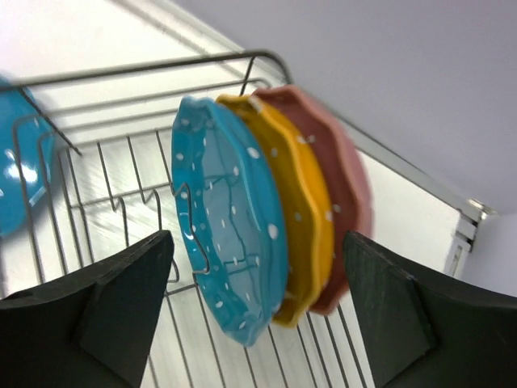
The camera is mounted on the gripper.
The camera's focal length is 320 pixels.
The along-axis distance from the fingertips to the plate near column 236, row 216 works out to 6 centimeters.
